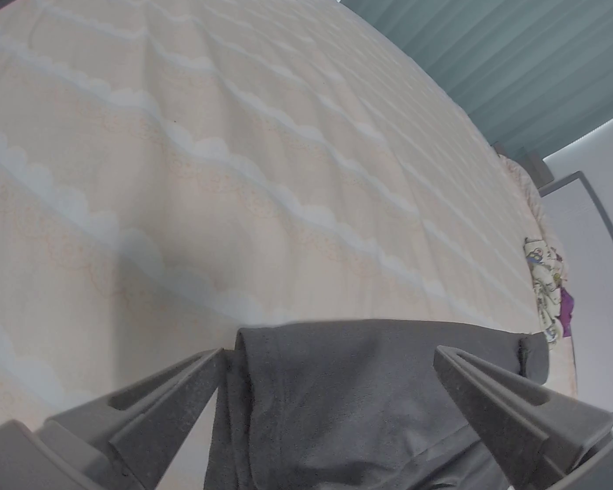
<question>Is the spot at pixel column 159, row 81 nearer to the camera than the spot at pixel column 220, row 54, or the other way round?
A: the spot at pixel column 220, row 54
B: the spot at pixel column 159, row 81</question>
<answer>B</answer>
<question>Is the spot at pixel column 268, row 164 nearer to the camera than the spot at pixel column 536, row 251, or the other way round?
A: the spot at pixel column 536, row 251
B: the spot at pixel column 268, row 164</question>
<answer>B</answer>
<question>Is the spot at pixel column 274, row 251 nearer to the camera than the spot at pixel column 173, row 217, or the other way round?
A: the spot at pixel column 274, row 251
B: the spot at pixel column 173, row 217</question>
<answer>B</answer>
